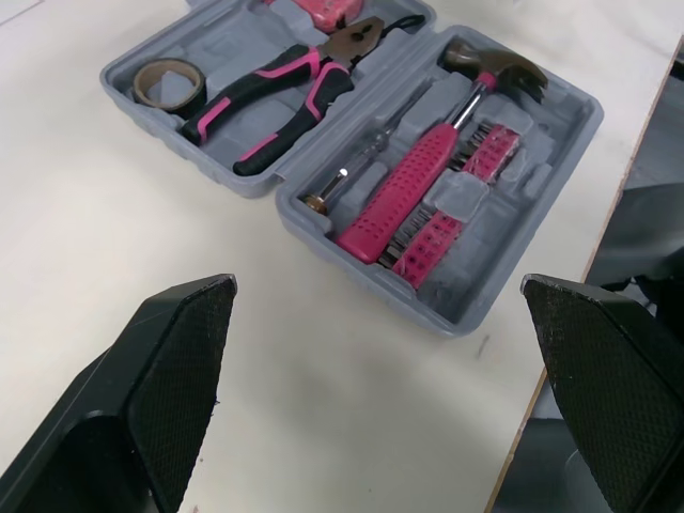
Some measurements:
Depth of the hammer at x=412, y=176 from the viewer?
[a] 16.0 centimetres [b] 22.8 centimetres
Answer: b
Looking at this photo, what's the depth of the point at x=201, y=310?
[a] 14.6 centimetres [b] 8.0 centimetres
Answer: b
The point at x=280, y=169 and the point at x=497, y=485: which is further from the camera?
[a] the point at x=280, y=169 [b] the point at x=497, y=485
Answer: a
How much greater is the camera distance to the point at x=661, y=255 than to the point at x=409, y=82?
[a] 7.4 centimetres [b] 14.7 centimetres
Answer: a
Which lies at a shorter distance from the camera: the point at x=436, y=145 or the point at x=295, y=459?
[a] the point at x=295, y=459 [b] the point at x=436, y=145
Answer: a
